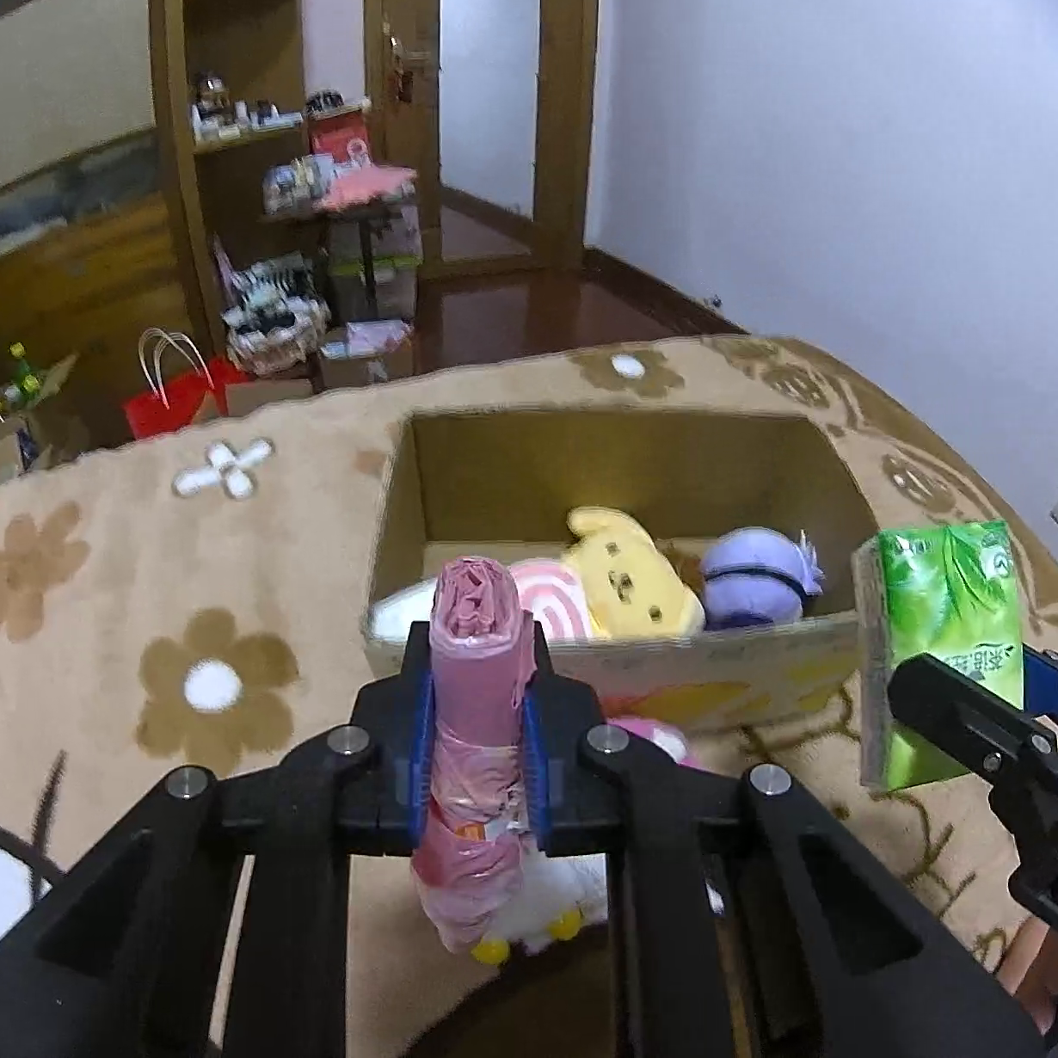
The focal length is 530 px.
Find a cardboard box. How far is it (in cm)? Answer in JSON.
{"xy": [337, 368], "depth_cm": 126.0}
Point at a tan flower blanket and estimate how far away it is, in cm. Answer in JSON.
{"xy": [213, 636], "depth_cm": 30.2}
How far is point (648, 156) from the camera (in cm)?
163.2
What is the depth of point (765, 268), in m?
1.361
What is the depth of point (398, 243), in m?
1.454
